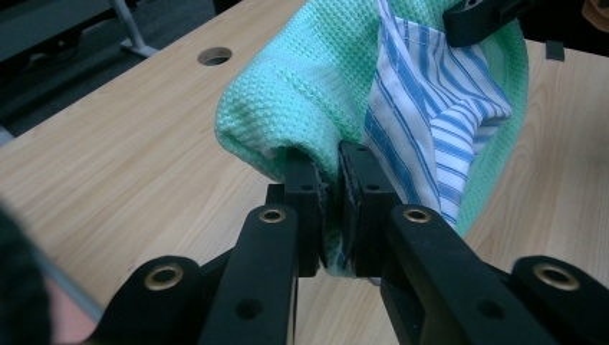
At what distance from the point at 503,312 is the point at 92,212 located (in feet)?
1.09

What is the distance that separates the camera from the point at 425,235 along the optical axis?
67 mm

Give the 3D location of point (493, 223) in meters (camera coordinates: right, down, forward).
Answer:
(0.162, 0.044, 0.266)

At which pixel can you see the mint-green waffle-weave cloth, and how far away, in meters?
[316, 79], 0.108 meters

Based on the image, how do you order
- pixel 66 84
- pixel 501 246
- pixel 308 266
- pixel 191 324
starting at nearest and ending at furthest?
pixel 191 324
pixel 308 266
pixel 501 246
pixel 66 84

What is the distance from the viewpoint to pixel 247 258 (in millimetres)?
61

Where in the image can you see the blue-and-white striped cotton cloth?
[431, 122]

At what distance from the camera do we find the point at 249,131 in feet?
0.33

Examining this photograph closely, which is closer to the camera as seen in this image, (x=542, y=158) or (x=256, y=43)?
(x=542, y=158)

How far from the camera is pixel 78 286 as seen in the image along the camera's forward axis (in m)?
0.24

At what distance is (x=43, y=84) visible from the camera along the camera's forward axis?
5.096 ft

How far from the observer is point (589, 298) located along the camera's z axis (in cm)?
5.3

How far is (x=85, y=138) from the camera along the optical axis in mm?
352

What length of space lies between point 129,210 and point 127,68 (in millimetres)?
1645

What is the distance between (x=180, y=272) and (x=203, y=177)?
0.26 metres

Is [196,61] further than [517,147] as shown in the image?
Yes

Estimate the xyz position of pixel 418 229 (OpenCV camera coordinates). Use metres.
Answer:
(0.025, 0.013, 0.069)

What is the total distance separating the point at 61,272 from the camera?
250 mm

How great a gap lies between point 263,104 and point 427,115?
0.177 ft
